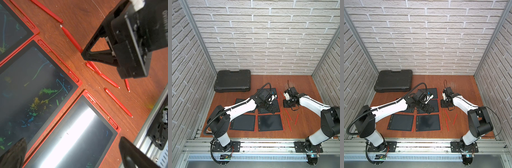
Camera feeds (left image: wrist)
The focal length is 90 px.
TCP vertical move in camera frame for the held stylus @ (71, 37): up
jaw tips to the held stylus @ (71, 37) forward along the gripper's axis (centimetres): 19
